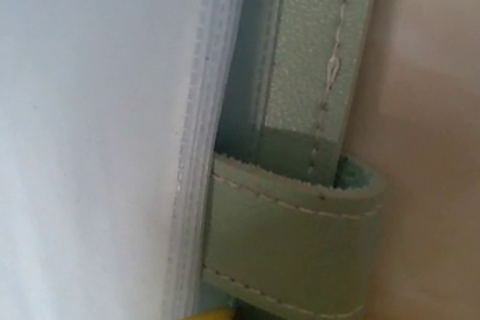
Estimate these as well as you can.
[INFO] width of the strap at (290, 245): 0.9 in
